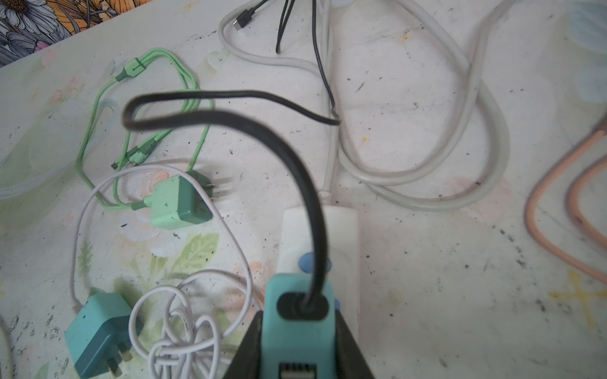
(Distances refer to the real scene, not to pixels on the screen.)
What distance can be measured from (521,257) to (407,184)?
0.244 ft

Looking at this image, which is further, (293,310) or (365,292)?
(365,292)

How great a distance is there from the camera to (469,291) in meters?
0.129

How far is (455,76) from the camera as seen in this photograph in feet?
0.554

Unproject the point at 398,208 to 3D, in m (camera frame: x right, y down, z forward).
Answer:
(0.073, 0.006, 0.154)

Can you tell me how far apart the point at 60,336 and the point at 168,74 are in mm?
298

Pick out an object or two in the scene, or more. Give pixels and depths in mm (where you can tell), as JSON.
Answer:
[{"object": "black cable", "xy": [308, 196]}, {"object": "white plastic power strip", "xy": [341, 236], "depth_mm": 128}, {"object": "teal square charger plug", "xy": [292, 338], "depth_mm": 71}]

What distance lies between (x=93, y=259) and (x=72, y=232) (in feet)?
0.179

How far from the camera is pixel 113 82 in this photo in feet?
0.976

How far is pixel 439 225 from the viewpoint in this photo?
14.3 centimetres

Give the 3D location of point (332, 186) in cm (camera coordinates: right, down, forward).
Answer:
(2.8, -1.0, 17.2)

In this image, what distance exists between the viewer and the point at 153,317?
0.610 ft

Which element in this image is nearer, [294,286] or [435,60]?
[294,286]

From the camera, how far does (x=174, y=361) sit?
16.3cm

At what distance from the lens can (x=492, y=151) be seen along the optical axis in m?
0.147

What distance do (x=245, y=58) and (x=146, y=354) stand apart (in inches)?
10.98

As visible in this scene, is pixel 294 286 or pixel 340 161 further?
pixel 340 161

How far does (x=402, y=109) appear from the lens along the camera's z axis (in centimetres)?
17.4
